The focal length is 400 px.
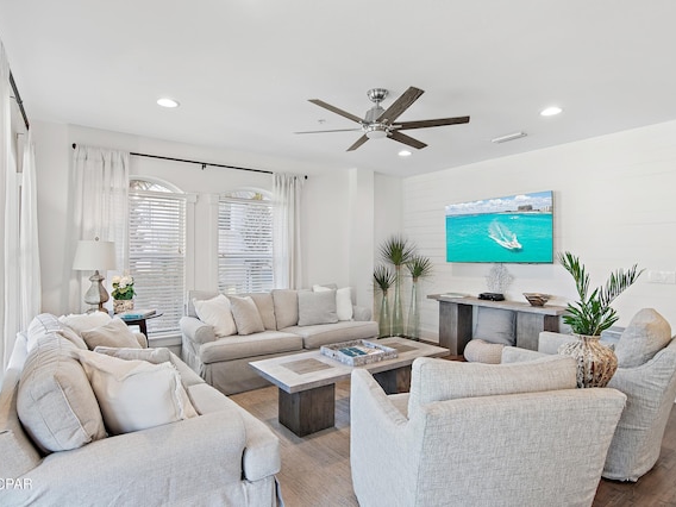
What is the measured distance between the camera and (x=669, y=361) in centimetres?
235

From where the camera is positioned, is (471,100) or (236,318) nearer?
(471,100)

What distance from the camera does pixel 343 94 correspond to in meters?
3.22

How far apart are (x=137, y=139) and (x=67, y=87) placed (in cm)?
131

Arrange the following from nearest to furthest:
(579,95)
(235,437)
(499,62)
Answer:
(235,437) → (499,62) → (579,95)

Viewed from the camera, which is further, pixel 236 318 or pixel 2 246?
pixel 236 318

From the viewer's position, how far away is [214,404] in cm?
219

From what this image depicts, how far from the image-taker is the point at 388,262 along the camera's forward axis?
21.4 feet

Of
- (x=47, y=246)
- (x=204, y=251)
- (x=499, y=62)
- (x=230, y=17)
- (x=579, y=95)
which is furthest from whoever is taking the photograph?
(x=204, y=251)

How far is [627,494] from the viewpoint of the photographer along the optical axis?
7.80 ft

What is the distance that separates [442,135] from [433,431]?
351 centimetres

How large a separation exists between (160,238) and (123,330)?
77.4 inches

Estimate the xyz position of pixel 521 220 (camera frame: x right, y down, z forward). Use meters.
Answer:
(2.28, -0.41, 5.02)

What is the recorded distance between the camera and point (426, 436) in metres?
1.54

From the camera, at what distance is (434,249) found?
6.24 metres

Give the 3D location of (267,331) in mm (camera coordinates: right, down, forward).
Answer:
(-827, 908, 4641)

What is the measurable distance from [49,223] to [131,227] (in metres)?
0.75

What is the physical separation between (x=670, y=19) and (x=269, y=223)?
431 cm

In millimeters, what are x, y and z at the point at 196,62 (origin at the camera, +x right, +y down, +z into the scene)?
(-967, -1308, 2718)

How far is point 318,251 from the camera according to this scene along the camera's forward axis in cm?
585

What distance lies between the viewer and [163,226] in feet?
15.2

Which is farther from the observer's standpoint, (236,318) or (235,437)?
(236,318)

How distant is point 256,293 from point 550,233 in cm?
361
